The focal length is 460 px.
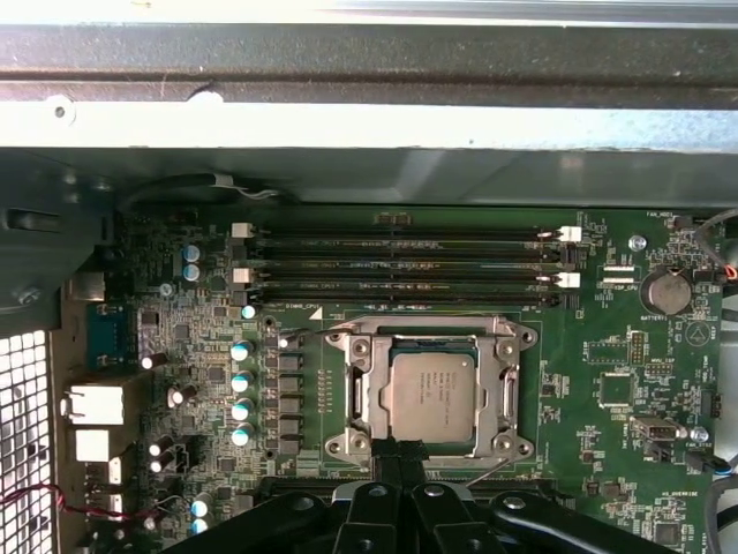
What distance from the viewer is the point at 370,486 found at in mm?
117

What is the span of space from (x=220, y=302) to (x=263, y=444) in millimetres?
73

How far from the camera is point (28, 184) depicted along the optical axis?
135 millimetres

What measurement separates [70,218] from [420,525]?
0.487 feet

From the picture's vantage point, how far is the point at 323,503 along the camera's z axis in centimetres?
10.9

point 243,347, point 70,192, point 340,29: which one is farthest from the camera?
point 243,347

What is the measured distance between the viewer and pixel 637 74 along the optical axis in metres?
0.069

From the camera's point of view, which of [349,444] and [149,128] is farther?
[349,444]

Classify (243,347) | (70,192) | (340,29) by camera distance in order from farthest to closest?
(243,347) > (70,192) > (340,29)

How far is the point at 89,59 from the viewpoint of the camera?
0.069m

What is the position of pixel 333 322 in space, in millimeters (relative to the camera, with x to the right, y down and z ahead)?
(-17, 19, 222)

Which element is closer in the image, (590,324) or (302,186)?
(302,186)

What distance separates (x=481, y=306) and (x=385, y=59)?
16.7 centimetres

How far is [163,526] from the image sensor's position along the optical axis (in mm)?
227

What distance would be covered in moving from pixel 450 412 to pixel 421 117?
17.2cm

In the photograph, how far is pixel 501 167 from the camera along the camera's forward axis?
0.442 ft

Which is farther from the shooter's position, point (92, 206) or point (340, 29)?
point (92, 206)

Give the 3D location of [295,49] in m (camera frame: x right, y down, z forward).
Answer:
(-0.011, -0.035, 0.068)

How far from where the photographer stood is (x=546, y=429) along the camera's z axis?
0.738 feet

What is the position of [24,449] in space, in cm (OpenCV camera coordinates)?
(-13.4, 6.5, 17.5)

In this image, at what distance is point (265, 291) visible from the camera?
0.219m

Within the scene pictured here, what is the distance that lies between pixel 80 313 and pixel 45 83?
0.163 m
